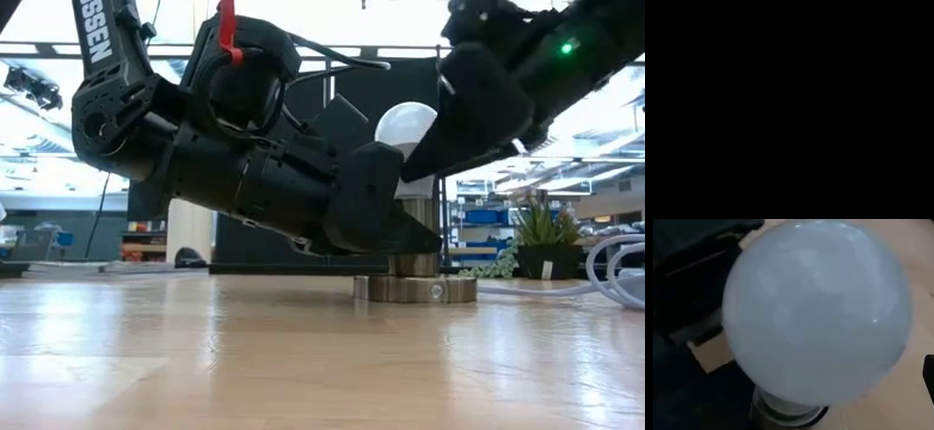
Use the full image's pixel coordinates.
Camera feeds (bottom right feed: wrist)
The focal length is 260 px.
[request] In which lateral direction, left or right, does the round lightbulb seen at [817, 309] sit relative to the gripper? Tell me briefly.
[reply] To reach the round lightbulb seen at [817, 309], the hand has to go left.
